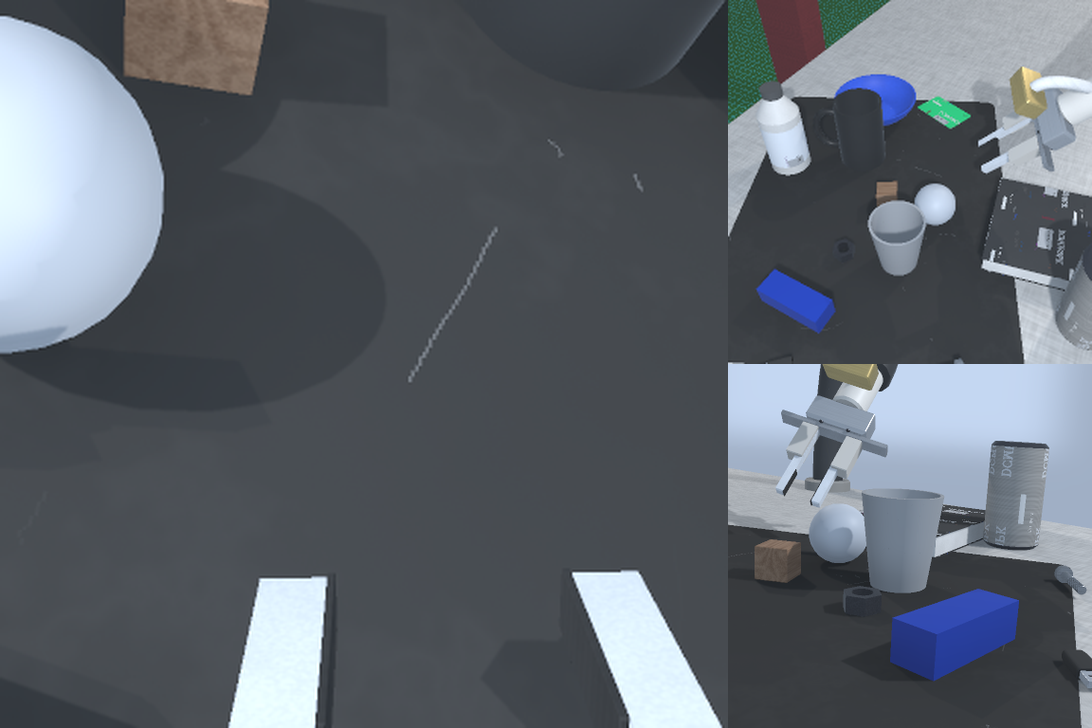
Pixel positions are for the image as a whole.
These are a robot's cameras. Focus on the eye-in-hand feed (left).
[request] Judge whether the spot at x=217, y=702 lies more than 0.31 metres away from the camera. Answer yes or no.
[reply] No
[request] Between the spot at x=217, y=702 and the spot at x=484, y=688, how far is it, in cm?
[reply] roughly 5 centimetres
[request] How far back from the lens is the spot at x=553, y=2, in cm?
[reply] 23 centimetres.
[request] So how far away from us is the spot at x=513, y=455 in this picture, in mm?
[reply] 199 millimetres, roughly.
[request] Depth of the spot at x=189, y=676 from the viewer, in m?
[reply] Maybe 0.17 metres.
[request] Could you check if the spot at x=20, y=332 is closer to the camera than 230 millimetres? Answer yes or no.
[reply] Yes
